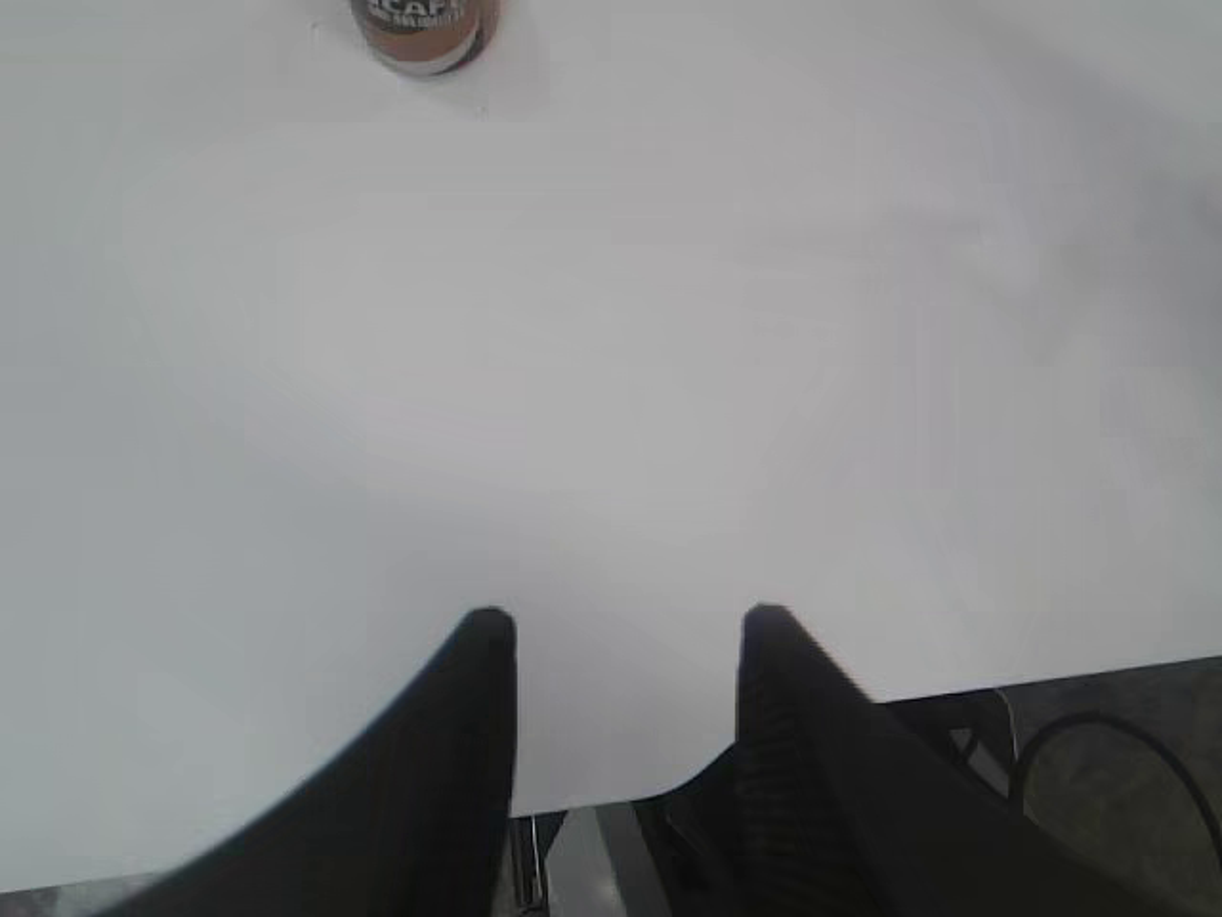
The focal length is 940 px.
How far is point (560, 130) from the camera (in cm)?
38.8
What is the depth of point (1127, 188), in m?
0.410
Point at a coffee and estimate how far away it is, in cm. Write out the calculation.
Location: (422, 37)
Edge pixels: (367, 38), (482, 38)
Apparent size = 482 - 367 = 115 px
Actual size: about 4.3 cm
Depth = focal length * actual size / apparent size = 940 * 4.3 / 115 = 35.1 cm
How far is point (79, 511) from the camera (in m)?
0.359
